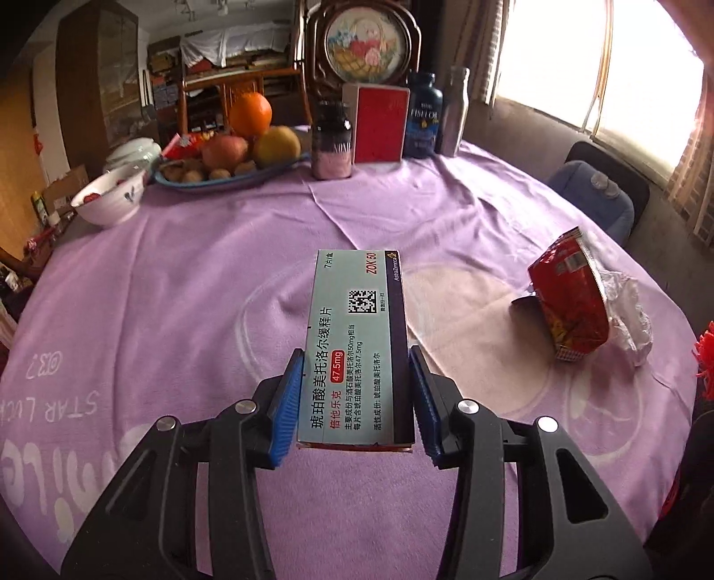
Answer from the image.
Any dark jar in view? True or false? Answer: True.
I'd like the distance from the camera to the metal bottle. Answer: Approx. 47.6 cm.
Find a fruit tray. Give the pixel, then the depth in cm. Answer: (209, 183), 32.8 cm
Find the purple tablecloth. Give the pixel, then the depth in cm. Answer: (179, 290), 20.8 cm
